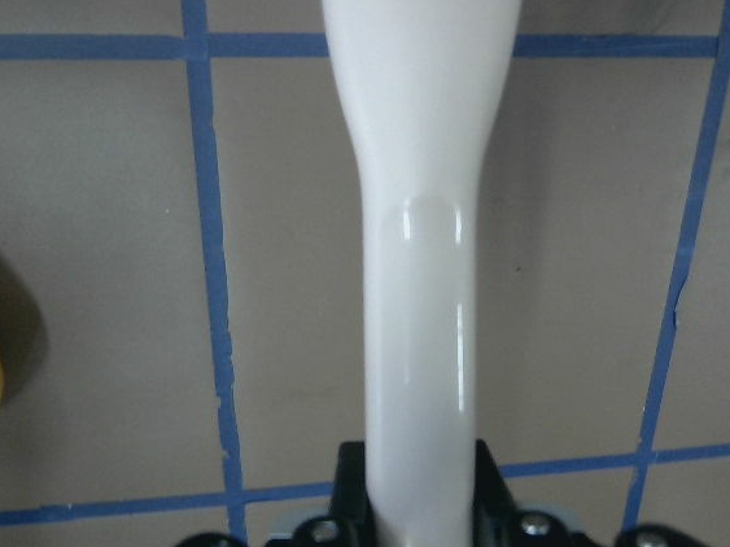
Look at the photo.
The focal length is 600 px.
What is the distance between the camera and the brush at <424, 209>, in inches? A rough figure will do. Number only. 5
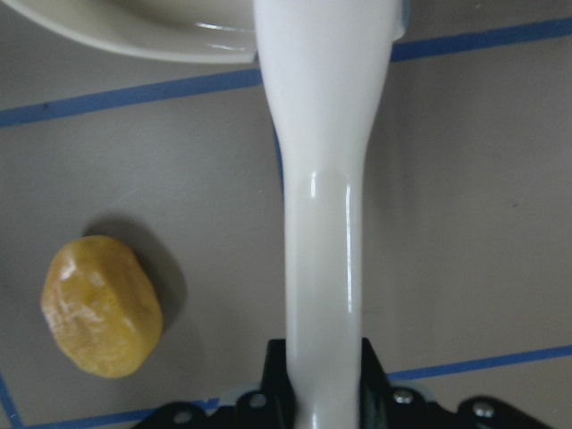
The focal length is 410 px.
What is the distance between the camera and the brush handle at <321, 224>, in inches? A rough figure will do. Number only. 5
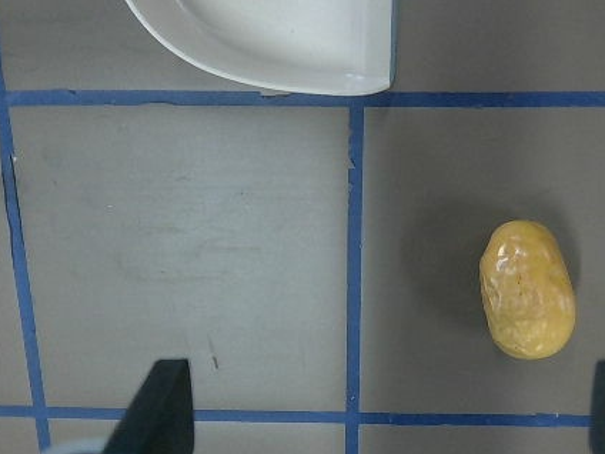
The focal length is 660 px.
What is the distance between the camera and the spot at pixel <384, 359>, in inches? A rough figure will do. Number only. 19
